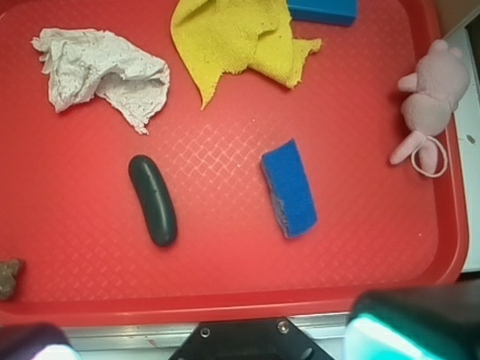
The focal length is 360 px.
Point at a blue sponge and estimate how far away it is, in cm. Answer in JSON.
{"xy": [289, 186], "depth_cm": 28.3}
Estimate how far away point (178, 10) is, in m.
0.301
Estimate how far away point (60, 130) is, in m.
0.304
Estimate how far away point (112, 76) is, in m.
0.296
